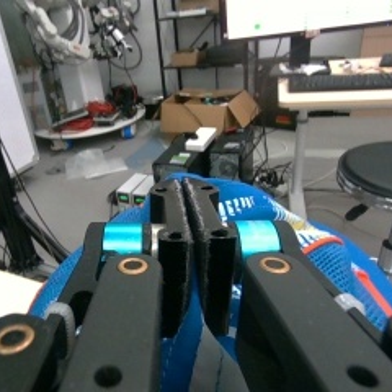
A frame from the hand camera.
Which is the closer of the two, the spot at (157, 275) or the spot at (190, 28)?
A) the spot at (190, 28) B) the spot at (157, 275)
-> B)
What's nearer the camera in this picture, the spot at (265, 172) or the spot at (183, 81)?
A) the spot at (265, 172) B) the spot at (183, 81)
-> A)
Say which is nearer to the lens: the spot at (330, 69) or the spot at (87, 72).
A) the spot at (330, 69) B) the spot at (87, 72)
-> A)
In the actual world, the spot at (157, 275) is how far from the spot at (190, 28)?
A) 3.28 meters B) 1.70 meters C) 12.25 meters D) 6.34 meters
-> A)
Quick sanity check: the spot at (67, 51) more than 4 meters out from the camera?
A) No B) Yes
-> A)
